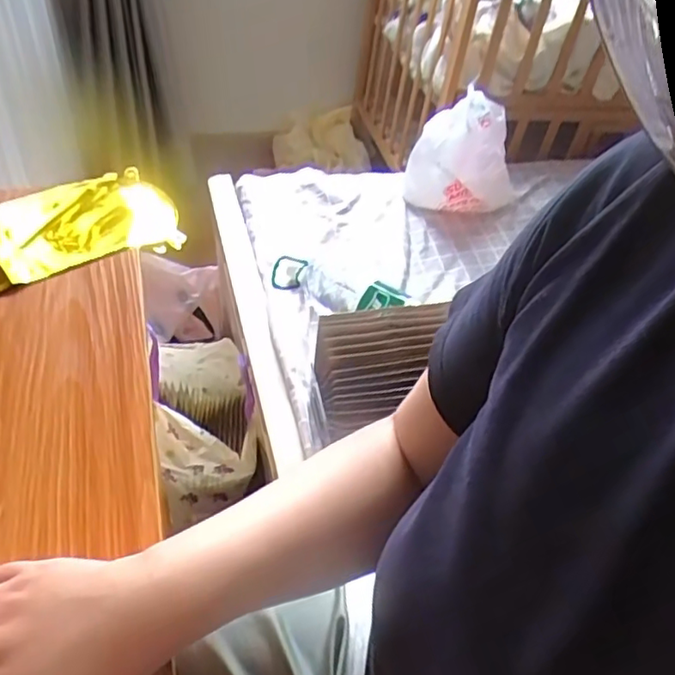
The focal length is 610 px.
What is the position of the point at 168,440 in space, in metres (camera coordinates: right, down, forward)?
(-0.299, 0.184, 1.083)

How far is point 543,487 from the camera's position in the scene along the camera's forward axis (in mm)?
249

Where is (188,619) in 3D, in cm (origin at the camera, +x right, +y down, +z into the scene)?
(-8.0, 15.1, 32.6)

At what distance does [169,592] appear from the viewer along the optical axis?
32.3 cm

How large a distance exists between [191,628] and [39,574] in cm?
9.2

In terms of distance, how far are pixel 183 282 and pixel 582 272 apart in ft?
4.240

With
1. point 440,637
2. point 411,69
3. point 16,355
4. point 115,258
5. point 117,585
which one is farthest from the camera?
point 411,69

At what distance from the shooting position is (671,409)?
0.716 feet

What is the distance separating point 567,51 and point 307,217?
69.2cm

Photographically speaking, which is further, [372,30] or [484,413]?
[372,30]

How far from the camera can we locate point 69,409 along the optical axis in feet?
1.501

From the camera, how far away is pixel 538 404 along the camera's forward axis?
267mm

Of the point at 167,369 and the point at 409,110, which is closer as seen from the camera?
the point at 167,369

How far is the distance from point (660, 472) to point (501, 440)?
0.077 m

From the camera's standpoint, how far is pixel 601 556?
22.1cm

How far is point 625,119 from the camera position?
58.85 inches

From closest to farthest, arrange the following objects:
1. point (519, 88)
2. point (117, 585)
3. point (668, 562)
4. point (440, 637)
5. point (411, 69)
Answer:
point (668, 562) < point (440, 637) < point (117, 585) < point (519, 88) < point (411, 69)

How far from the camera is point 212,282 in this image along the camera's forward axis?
144.8 centimetres

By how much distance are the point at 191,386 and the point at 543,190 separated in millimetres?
865

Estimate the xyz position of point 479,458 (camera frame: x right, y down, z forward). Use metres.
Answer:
(0.067, 0.057, 0.289)

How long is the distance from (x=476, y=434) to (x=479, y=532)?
49 mm

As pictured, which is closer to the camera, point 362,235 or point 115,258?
point 115,258

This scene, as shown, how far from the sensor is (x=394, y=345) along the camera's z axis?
2.609ft
